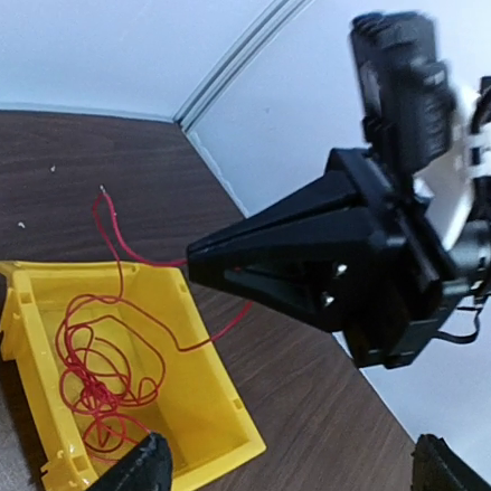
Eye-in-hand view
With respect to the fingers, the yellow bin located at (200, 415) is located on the left.
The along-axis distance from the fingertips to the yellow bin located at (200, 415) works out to 10.9 cm.
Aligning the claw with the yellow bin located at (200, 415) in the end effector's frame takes 6.2 cm left and 10.6 cm down.
